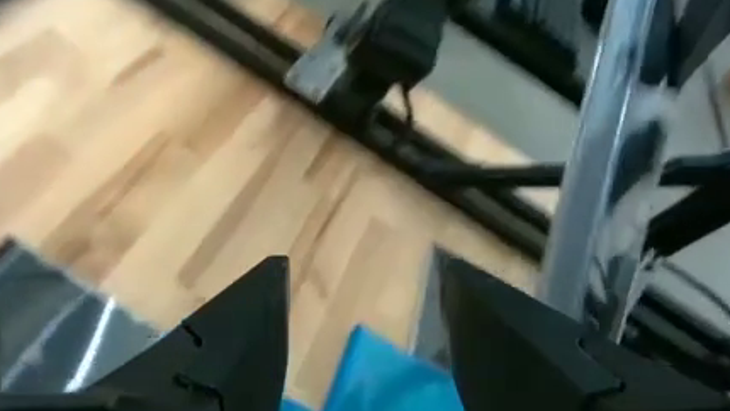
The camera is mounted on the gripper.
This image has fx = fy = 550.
### Need to know the nearer one: the point at (411, 7) or the point at (496, 33).
a) the point at (411, 7)
b) the point at (496, 33)
a)

### What's the depth to the point at (561, 389)?
a) 14 centimeters
b) 7 centimeters
b)

### In this image, which is closer: the point at (350, 265) or the point at (724, 343)?
a) the point at (724, 343)
b) the point at (350, 265)
b)

### How far is it from the point at (350, 265) over to the point at (488, 150)?
a) 16 centimeters
b) 32 centimeters
b)

### What depth does the camera see the point at (488, 150) at?
a) 756 centimeters
b) 77 centimeters
c) 166 centimeters
d) 354 centimeters
b)

### What's the z-distance of the point at (404, 245) from the camera?
a) 37 centimeters
b) 61 centimeters
c) 100 centimeters
d) 23 centimeters
b)

### I need the actual distance from the point at (561, 389) to the point at (496, 33), not the on-screen one.
a) 178 centimeters
b) 45 centimeters
c) 89 centimeters
d) 22 centimeters
c)

